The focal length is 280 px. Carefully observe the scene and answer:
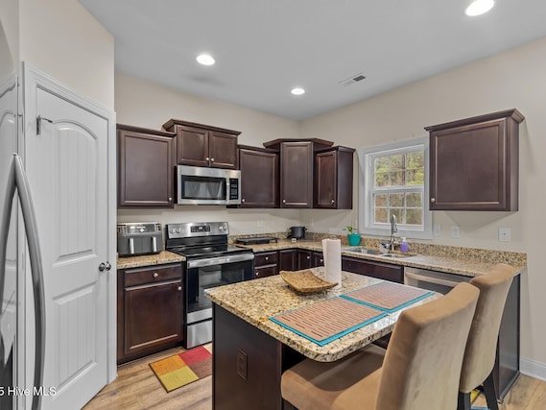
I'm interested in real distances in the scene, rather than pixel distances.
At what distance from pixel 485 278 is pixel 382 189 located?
2414mm

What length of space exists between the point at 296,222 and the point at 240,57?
2.78 m

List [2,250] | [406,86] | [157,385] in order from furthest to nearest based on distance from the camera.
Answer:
1. [406,86]
2. [157,385]
3. [2,250]

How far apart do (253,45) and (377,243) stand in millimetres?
2699

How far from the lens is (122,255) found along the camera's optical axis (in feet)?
8.80

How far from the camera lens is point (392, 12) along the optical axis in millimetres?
2072

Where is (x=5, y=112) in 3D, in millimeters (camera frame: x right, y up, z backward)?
(-671, 231, -702)

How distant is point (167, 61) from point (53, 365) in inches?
107

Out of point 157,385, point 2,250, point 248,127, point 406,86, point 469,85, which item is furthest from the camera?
point 248,127

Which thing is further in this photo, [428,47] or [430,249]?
[430,249]

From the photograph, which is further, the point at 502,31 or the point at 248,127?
the point at 248,127

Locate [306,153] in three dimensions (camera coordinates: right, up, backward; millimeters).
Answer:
(489, 749, -4011)

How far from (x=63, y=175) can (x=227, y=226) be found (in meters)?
2.21

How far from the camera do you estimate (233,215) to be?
4.02 m

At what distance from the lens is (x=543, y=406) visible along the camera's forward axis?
6.56 ft

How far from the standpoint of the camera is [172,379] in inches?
91.3

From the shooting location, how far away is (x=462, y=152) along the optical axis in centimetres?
253

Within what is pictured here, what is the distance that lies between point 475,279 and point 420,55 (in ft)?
7.42

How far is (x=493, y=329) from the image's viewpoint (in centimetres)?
147

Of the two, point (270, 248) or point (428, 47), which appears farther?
point (270, 248)

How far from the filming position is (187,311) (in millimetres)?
2828

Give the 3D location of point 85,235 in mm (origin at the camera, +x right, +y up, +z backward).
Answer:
(-1358, -224, -2028)

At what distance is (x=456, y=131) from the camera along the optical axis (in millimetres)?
2561
